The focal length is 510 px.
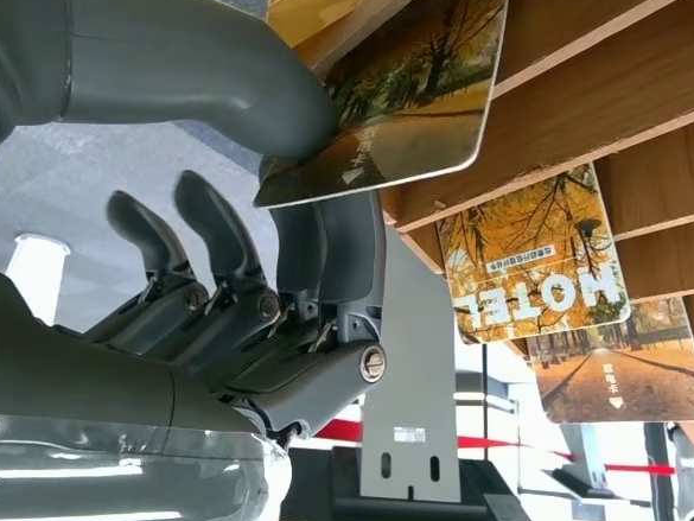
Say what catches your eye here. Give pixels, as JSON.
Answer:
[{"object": "rack", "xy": [650, 106]}]

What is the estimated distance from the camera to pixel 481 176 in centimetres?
13.4

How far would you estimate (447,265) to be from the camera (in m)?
0.161

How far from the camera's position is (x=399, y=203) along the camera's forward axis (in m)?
0.155

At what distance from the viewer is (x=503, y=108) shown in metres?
0.135
